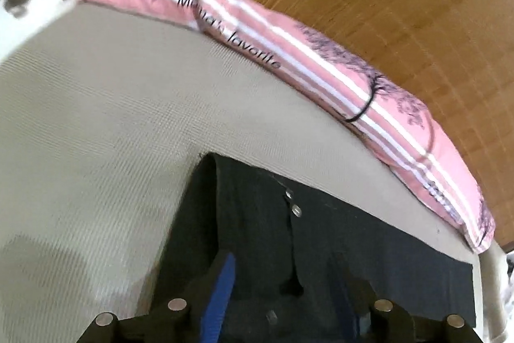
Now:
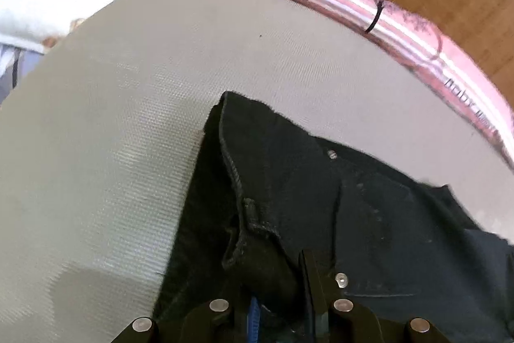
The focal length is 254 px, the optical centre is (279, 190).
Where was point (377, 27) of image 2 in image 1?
[364, 119]
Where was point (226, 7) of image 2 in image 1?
[156, 84]
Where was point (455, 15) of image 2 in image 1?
[449, 89]
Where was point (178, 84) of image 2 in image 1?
[80, 285]
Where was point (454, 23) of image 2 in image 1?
[446, 98]
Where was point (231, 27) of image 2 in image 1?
[157, 136]
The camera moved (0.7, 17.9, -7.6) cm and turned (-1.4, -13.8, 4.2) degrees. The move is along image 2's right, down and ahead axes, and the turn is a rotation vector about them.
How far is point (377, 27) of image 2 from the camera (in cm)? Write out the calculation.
Match in image 1: (364, 119)
Lens distortion: too large to triangulate
Depth by eye ≈ 37.0 cm
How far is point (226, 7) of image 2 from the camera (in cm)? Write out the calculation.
Match in image 1: (156, 84)
Lens distortion: too large to triangulate
Depth by eye ≈ 31.0 cm
